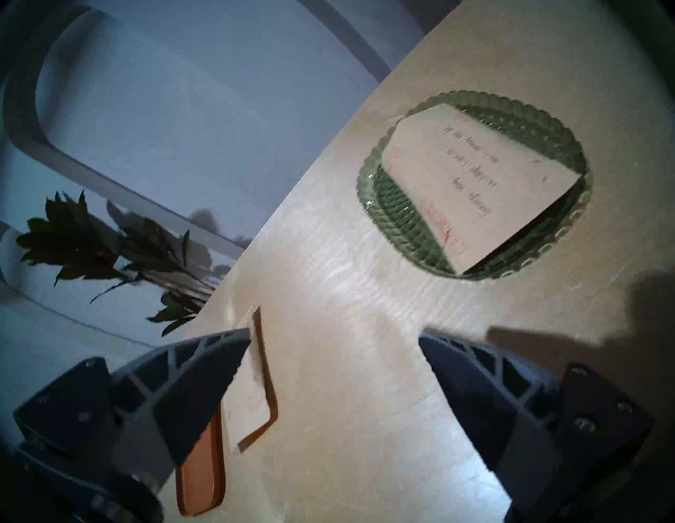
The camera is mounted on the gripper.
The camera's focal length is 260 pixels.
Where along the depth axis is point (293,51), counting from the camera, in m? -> About 1.079 m
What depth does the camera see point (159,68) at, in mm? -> About 1058 mm
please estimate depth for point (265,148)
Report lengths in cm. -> About 145.8 cm
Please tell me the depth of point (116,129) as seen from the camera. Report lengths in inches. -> About 45.1 in
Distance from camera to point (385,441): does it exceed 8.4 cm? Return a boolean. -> True
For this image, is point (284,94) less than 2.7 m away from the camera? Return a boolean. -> True
